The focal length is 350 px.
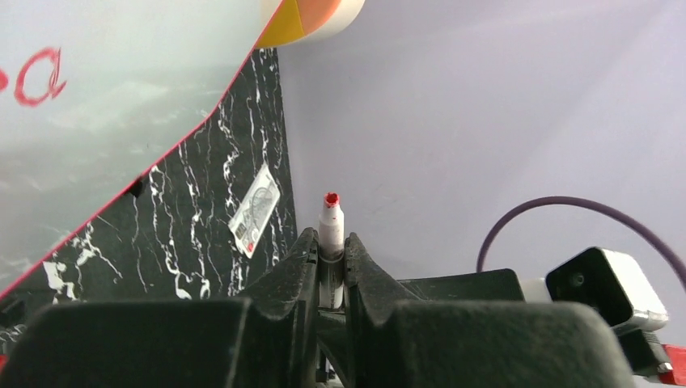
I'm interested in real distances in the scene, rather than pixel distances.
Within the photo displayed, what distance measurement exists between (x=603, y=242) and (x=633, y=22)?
391 millimetres

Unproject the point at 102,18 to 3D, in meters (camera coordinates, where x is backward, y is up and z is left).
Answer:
(-0.132, 0.068, 0.089)

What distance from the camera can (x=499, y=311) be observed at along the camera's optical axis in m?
0.032

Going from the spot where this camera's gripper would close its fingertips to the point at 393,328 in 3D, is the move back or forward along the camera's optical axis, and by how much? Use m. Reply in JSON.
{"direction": "back", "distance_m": 0.117}

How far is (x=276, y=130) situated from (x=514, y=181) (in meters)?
0.499

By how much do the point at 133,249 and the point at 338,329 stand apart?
0.322 meters

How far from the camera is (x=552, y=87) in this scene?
2.128 ft

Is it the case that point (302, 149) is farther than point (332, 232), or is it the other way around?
point (302, 149)

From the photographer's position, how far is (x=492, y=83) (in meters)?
0.681

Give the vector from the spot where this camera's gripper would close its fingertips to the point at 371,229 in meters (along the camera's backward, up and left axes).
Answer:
(-0.644, -0.054, -0.082)

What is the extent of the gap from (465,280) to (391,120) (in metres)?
0.595

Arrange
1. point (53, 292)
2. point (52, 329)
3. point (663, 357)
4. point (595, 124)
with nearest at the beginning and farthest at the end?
point (52, 329) → point (663, 357) → point (53, 292) → point (595, 124)

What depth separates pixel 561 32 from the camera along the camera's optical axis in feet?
2.074

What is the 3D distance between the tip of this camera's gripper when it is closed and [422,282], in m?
0.070

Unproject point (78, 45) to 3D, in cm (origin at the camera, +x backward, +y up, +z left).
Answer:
(-12.9, 5.7, 9.6)

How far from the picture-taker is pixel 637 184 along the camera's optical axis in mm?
621

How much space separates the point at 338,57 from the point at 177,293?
0.575 meters

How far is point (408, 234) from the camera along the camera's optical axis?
2.532 ft

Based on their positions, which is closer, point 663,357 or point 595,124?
point 663,357

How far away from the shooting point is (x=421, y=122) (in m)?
0.732

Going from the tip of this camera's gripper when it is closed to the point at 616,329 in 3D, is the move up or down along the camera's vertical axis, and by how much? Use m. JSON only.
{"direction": "down", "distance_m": 0.046}

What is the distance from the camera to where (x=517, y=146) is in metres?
0.682

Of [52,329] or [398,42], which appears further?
[398,42]

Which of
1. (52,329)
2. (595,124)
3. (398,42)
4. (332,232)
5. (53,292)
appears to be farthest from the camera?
(398,42)

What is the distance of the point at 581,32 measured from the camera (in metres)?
0.622

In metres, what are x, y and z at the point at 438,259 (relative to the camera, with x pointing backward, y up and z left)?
(-0.759, -0.136, -0.220)

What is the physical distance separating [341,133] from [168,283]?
483 millimetres
